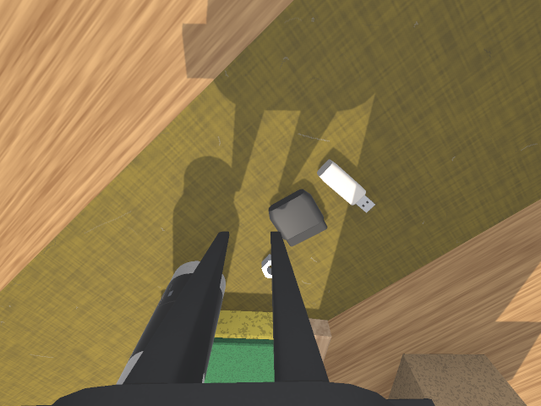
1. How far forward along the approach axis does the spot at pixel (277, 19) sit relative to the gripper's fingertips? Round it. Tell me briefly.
Close to 1 inch.
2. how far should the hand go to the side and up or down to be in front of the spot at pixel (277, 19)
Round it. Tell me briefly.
1 inch right and 5 inches up, roughly.
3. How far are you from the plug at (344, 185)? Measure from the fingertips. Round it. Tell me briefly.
3 inches, roughly.
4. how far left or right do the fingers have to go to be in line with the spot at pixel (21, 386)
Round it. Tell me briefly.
10 inches left, approximately.
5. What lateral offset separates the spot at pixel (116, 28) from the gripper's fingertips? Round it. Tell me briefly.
Approximately 3 inches left.
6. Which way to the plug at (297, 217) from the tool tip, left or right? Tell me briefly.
Right for the plug at (297, 217).
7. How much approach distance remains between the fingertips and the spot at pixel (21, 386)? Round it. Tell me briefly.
1 inch ahead.
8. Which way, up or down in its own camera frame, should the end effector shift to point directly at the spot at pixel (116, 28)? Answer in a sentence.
I'd say up.
